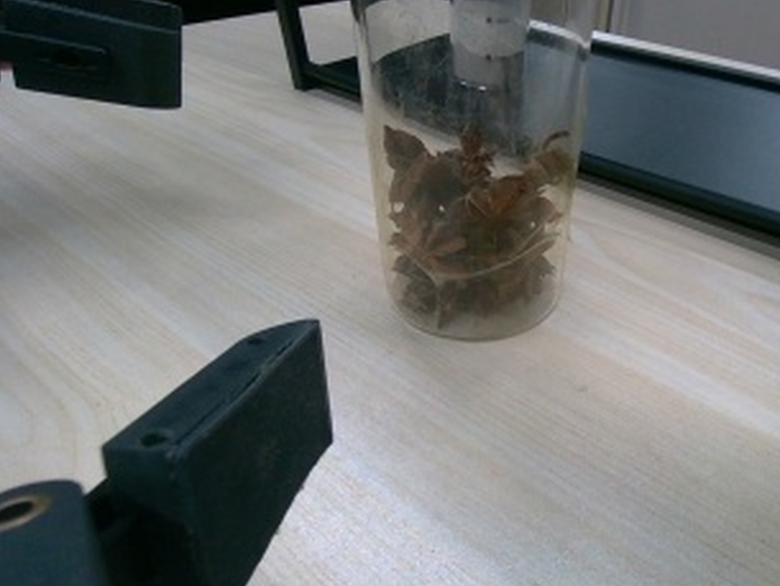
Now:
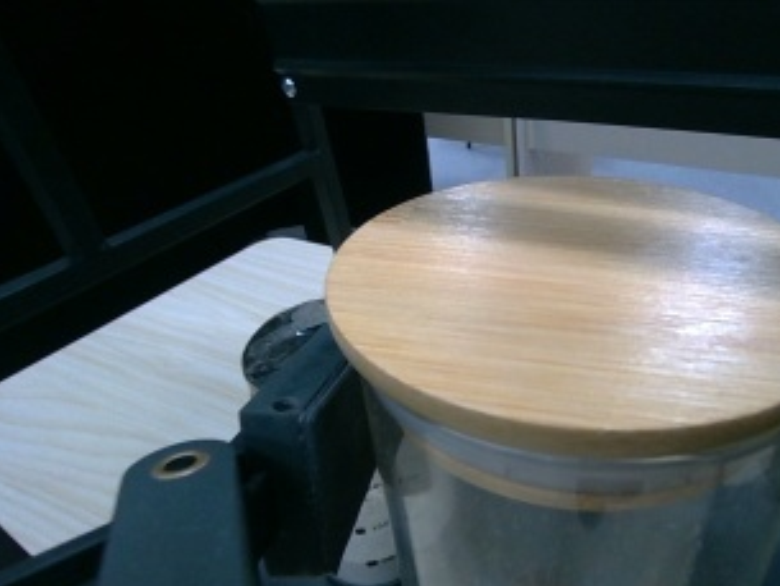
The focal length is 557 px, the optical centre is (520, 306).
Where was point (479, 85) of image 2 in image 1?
out of view
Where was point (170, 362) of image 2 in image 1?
[340, 25]
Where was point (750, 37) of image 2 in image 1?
out of view
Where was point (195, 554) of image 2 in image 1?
on the gripper
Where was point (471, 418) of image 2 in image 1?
out of view
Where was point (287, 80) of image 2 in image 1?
out of view
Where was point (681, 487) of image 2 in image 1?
on the gripper
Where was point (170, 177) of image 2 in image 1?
out of view
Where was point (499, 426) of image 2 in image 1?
out of view
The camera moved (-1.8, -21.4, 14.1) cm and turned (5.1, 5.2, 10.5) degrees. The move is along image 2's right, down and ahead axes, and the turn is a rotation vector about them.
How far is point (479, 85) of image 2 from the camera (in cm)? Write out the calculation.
In image 1: out of view, so can't triangulate
Estimated depth ~ 22.9 cm
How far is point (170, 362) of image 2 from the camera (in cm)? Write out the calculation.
In image 1: (340, 25)
Lens distortion: small
Corrected for the turn = (340, 25) rotated by (-5.1, -5.2, -10.5) degrees = (246, 117)
Parallax in y = 117 - 362 = -245 px
Pixels from centre = 117 - 306 = -189 px
Depth = (focal length * move down - pixels from centre * move ahead) / parallax = (557 * (-21.4) - (-189) * 14.1) / (-245) = (-11919.8 - (-2664.9)) / (-245) = -9254.9 / (-245) = 37.8 cm
